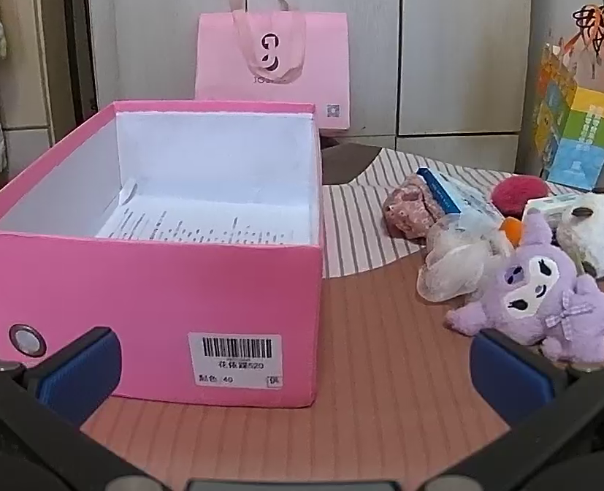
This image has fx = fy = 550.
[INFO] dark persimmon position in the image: Not in the image.
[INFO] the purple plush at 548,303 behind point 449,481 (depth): 28.7cm.
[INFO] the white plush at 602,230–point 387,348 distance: 22.3cm.
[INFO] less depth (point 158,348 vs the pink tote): Point 158,348.
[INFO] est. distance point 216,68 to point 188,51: 12.9cm.
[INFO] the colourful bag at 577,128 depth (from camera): 88.0cm.
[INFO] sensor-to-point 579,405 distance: 8.0cm.
